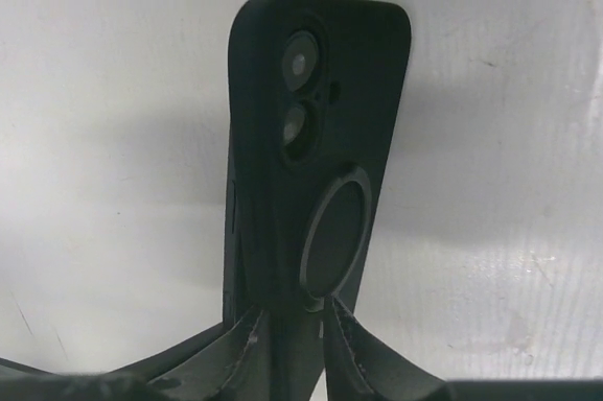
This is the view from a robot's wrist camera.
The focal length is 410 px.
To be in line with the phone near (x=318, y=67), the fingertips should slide 6 millimetres to the right.
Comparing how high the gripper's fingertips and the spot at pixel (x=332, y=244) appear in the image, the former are lower.
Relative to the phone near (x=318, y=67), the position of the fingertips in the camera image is lower.
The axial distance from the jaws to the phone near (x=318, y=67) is 35 millimetres.
